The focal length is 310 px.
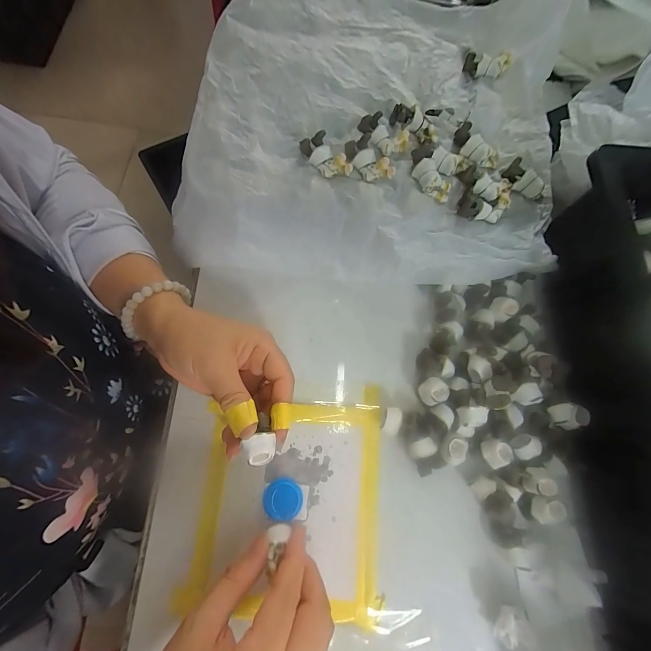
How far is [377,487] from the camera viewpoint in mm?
252

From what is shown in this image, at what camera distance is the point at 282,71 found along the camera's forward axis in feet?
1.021

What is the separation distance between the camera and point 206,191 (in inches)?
11.44

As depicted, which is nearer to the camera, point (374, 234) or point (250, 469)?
point (250, 469)

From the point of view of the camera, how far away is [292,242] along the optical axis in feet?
0.947

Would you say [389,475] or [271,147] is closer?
[389,475]

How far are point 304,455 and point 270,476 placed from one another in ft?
0.099

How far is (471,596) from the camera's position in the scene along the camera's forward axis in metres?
0.240

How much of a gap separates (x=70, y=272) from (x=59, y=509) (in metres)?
0.167

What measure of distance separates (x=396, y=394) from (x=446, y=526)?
4.27 inches

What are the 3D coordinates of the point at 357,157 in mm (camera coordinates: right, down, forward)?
(29, -153, 287)

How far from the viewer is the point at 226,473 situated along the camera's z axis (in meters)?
0.248

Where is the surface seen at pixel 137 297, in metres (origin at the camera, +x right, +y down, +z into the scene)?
(-0.140, -0.021, 0.235)

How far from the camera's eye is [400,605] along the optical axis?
234 mm

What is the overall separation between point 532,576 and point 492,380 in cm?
15.0

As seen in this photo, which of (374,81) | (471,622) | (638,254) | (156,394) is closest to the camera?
(471,622)

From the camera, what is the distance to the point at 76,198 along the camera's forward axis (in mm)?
268

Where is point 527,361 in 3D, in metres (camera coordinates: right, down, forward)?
(0.167, 0.029, 0.260)

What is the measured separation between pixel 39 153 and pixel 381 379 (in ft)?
1.105

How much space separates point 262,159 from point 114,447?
27.7cm

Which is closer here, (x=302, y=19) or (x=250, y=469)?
(x=250, y=469)

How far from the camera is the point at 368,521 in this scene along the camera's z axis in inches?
9.71

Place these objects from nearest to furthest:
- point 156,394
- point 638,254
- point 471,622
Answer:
point 471,622 → point 638,254 → point 156,394
